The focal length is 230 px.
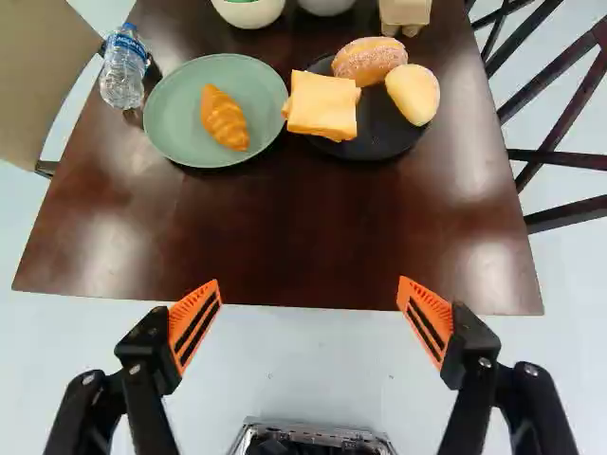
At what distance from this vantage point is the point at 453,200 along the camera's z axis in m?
0.362

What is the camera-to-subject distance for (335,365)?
3.023 feet

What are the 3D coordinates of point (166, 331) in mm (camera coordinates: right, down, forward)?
(-77, 49, 118)

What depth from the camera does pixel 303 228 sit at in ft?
1.151

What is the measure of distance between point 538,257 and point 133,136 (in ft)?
5.178

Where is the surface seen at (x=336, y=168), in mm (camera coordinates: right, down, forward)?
(40, -117, 382)

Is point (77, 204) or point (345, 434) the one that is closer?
point (77, 204)

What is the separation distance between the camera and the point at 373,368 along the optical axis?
0.920 meters

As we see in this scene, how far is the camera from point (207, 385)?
89.1cm

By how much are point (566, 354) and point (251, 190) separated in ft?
4.767

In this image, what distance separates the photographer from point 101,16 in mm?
1524

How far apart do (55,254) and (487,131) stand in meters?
0.749

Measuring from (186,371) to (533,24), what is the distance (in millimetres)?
1565

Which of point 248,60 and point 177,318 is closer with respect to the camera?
point 177,318

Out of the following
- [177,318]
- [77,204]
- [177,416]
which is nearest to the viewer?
[177,318]

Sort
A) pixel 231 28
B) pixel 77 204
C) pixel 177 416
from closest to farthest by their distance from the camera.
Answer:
1. pixel 77 204
2. pixel 231 28
3. pixel 177 416

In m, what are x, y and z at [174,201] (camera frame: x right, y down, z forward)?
(-0.224, -0.059, 0.366)

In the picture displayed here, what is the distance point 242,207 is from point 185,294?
0.153 meters

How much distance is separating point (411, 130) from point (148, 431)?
1.541 feet

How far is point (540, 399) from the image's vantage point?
3.43 inches

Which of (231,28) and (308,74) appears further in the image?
(231,28)

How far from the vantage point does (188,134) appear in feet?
1.303

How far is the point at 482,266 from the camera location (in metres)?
0.331
